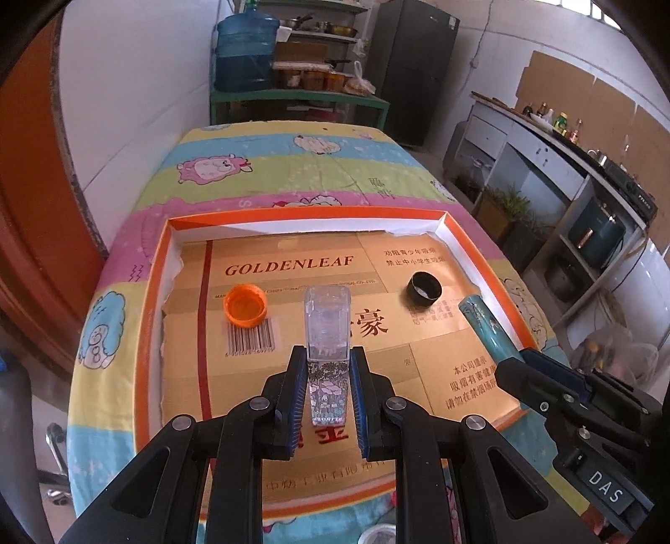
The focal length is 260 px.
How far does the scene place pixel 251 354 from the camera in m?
0.164

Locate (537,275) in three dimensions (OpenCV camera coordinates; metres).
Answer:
(1.042, -0.054, 0.991)

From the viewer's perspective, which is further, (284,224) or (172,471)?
(284,224)

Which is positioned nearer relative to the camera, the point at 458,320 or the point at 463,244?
the point at 458,320

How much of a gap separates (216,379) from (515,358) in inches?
7.30

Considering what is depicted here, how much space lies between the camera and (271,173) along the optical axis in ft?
1.097

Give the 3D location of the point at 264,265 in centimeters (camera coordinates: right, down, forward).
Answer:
(-5.7, -1.8, 21.8)

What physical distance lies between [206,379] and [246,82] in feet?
3.802

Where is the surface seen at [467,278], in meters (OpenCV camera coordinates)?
(0.148, -0.009, 0.250)

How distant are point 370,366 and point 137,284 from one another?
209 millimetres

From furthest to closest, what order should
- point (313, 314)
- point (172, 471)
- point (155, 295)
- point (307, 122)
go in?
point (307, 122) > point (155, 295) > point (313, 314) > point (172, 471)

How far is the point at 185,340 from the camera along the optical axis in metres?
0.159

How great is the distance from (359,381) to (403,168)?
0.436 meters

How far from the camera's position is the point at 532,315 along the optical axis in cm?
23.9

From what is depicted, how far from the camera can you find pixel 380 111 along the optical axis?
40.07 inches

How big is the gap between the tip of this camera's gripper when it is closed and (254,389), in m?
0.060

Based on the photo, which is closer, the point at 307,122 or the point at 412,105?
the point at 307,122

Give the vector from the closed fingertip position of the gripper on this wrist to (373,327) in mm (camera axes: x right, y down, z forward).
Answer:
(33, -4, 63)

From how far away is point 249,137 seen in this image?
1.404ft

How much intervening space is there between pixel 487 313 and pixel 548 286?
1.302 meters

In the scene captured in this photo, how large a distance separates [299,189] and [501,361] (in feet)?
0.952

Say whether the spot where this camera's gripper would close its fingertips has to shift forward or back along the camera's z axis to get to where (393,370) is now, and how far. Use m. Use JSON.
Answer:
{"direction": "forward", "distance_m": 0.044}

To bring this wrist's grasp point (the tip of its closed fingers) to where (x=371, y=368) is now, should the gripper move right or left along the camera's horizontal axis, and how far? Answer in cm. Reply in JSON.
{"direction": "right", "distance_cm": 2.9}

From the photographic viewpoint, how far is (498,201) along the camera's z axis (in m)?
1.149

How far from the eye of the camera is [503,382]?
114mm

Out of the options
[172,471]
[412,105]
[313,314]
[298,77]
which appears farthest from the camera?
[412,105]

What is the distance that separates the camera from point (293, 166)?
1.174ft
